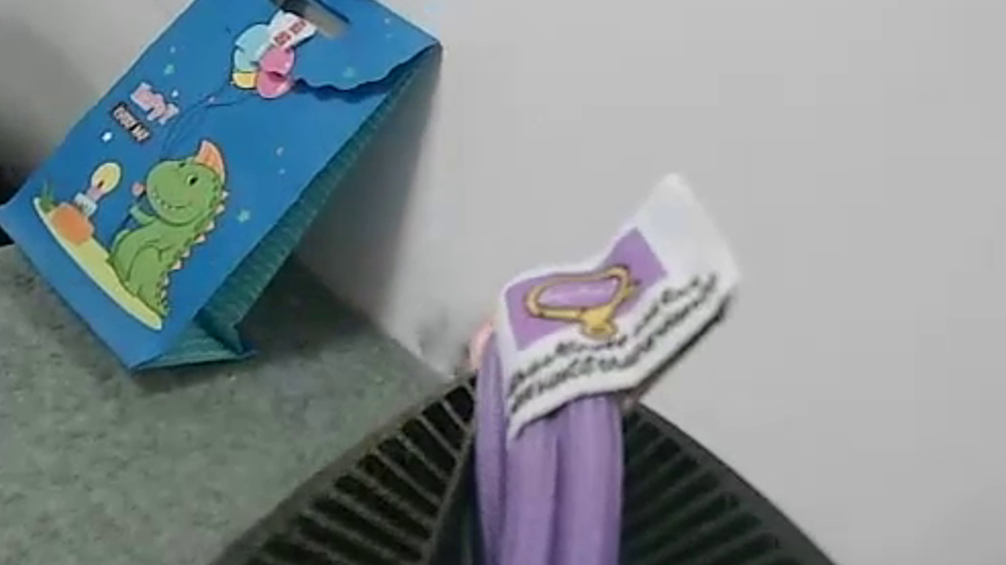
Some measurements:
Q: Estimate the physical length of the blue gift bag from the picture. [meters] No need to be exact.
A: 0.26 metres
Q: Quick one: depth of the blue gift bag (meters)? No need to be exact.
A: 0.58 metres
